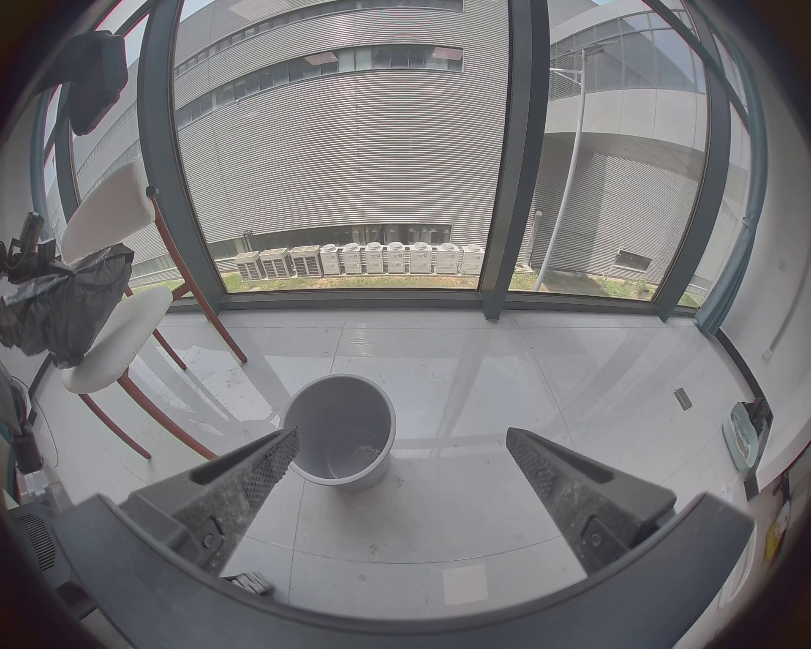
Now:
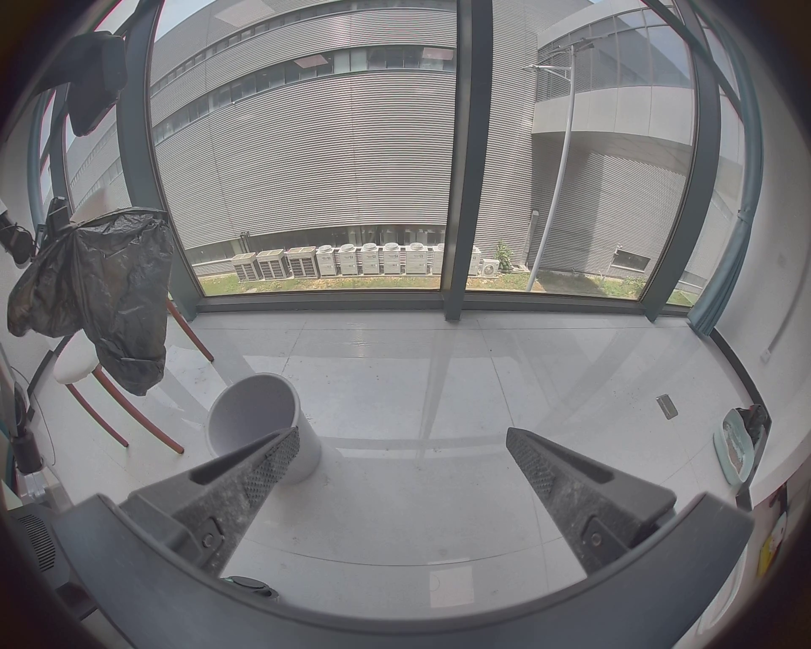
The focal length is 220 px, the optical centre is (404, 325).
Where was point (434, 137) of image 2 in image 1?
[441, 136]
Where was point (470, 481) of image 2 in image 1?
[493, 476]
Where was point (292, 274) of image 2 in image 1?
[295, 273]
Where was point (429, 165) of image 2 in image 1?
[437, 165]
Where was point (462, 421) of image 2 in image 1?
[481, 418]
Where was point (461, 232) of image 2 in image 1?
hidden
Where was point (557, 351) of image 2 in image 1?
[564, 347]
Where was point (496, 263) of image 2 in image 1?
hidden
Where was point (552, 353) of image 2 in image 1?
[560, 348]
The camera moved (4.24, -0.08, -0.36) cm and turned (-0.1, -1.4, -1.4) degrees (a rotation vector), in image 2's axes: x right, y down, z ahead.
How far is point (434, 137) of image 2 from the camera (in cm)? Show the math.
Same point in image 1: (441, 136)
Lens distortion: too large to triangulate
Depth ≈ 46.5 cm
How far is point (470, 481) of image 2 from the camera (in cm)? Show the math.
Same point in image 1: (493, 476)
Lens distortion: too large to triangulate
Depth ≈ 30.9 cm
